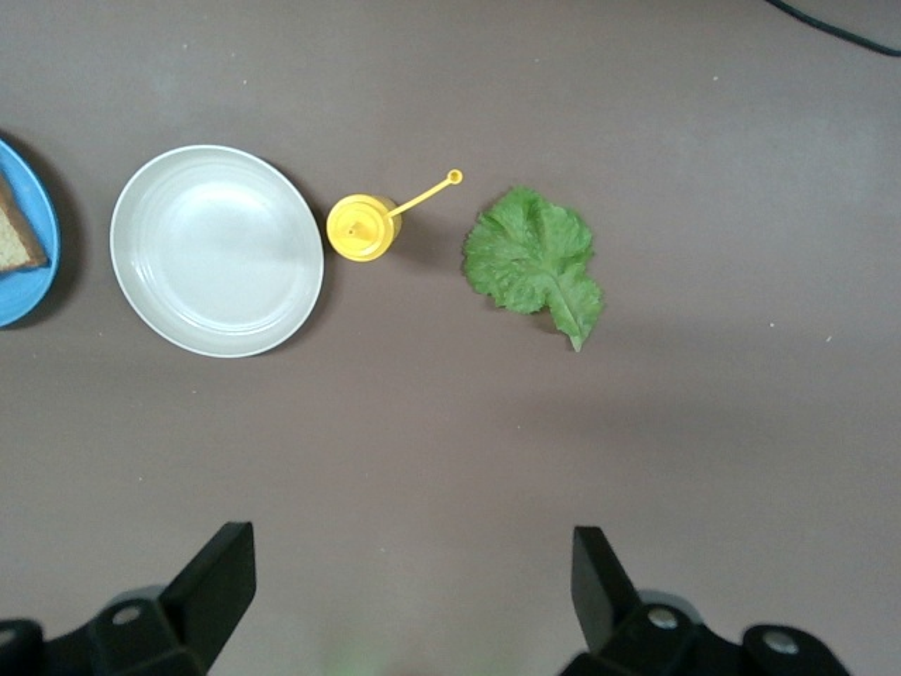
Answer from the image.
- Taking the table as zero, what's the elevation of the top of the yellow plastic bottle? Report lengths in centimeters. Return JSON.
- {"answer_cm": 15.5}
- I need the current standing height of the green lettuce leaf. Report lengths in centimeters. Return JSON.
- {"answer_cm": 2.8}
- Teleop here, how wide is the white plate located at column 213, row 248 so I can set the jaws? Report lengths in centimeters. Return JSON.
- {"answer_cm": 19.9}
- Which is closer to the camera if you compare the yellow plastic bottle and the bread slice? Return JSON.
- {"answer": "yellow plastic bottle"}
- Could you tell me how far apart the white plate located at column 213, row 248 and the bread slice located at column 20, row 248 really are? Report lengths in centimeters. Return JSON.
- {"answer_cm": 17.6}
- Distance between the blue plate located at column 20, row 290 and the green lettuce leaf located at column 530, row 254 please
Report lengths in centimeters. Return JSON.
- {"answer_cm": 50.1}
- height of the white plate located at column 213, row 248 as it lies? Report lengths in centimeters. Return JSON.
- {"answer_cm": 2.3}
